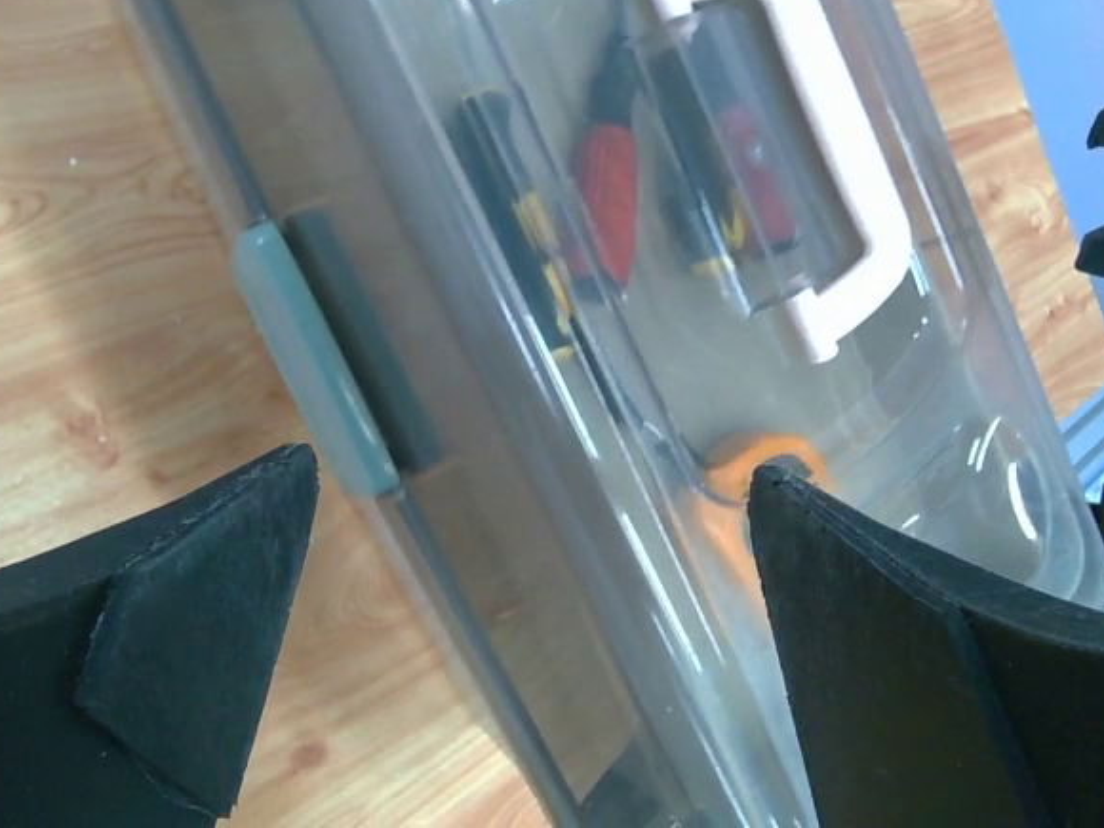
End to end, the teal latch spans about 87 mm.
From the viewpoint of this photo, the toolbox is 208 mm away.
